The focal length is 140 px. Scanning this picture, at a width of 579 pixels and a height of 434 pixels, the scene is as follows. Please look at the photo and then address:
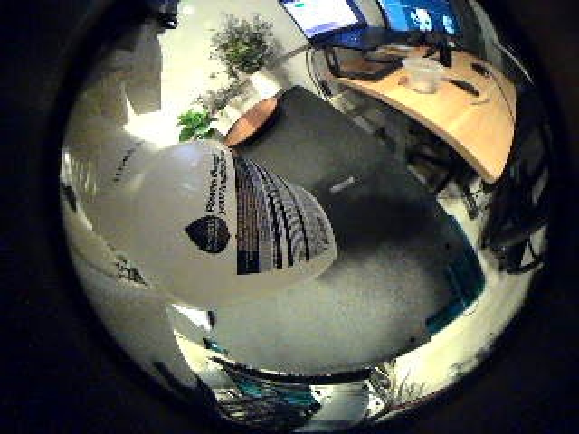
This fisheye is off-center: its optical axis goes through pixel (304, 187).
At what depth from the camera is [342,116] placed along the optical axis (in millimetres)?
315

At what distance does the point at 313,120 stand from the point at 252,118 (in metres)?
0.276

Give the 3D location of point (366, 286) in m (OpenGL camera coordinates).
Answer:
(0.074, -0.130, -0.136)

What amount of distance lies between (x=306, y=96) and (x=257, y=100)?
321mm

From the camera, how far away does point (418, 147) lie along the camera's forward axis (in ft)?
3.034

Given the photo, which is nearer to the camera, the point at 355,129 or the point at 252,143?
the point at 355,129

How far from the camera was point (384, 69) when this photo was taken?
0.365m

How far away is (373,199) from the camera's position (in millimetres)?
189

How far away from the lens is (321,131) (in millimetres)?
317

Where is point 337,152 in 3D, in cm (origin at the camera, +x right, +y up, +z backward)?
(5.9, 6.1, -26.2)

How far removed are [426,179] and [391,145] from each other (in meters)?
0.588

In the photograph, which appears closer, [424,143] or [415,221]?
[415,221]

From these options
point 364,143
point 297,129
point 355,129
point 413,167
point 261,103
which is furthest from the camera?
point 413,167

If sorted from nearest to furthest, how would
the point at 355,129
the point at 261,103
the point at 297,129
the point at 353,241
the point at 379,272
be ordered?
the point at 379,272, the point at 353,241, the point at 355,129, the point at 297,129, the point at 261,103

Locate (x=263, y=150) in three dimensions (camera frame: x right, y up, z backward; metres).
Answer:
(-0.128, 0.094, -0.376)

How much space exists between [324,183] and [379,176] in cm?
9.2

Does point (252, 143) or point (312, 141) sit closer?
point (312, 141)

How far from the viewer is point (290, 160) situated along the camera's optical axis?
307 millimetres

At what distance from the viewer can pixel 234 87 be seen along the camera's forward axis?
500mm

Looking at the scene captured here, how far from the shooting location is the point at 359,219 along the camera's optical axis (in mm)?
185

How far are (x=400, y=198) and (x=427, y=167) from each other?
1.070 m

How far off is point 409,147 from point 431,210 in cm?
112.7

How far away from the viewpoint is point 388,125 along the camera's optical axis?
0.492 meters
